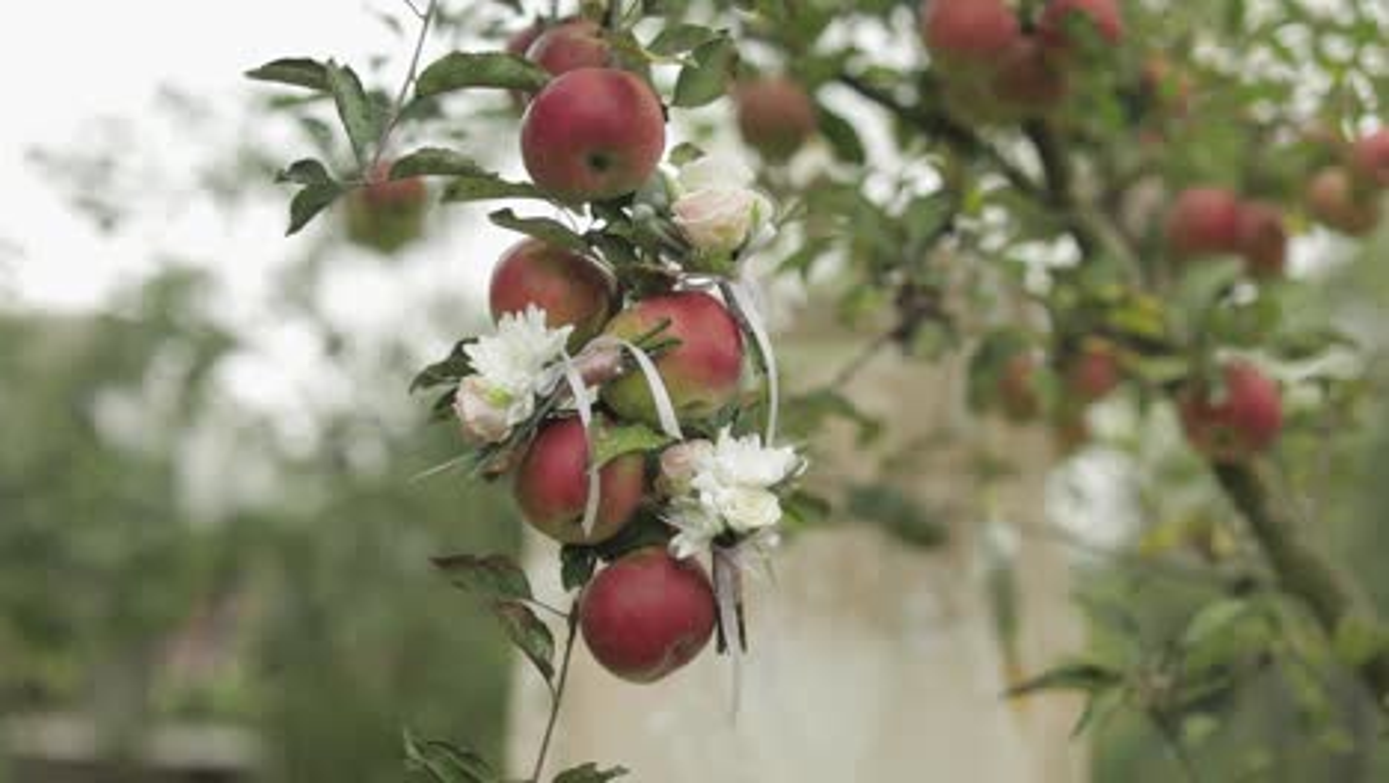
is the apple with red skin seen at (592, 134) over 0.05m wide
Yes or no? Yes
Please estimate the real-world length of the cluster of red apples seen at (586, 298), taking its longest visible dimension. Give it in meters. Roughly 0.33m
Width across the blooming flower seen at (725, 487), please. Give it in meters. Roughly 0.07m
